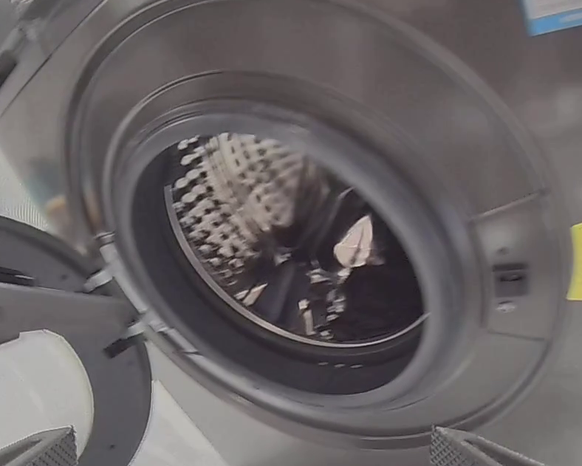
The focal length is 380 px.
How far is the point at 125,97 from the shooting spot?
0.267m

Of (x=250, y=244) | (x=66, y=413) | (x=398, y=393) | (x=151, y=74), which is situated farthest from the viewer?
(x=250, y=244)

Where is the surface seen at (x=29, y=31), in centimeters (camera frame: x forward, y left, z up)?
(24.7, 20.8, 16.7)

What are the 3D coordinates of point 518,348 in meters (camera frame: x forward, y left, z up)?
(0.243, -0.159, -0.079)

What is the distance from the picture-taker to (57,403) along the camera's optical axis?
0.371 meters

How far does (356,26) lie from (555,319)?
0.682 feet

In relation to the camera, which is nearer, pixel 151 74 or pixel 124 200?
pixel 151 74

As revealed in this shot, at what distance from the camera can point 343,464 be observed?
43.9 cm

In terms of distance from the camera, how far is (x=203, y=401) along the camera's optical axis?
0.518m

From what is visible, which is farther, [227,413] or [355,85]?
[227,413]

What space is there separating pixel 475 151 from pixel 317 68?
0.309ft

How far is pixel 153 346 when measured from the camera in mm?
491

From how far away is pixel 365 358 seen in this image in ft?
1.342

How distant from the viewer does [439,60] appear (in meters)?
0.169

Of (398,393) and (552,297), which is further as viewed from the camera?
(398,393)

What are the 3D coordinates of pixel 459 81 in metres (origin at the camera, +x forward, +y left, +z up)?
(0.171, -0.081, 0.072)

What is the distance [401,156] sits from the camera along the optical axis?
0.698ft

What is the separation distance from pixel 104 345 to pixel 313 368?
0.801 ft

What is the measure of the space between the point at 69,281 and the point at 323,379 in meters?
0.298

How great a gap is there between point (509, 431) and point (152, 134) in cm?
38.0

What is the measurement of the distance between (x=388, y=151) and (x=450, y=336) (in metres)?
0.143

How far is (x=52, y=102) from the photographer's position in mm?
294

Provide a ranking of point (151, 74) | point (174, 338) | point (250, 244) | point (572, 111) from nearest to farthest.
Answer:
1. point (572, 111)
2. point (151, 74)
3. point (174, 338)
4. point (250, 244)
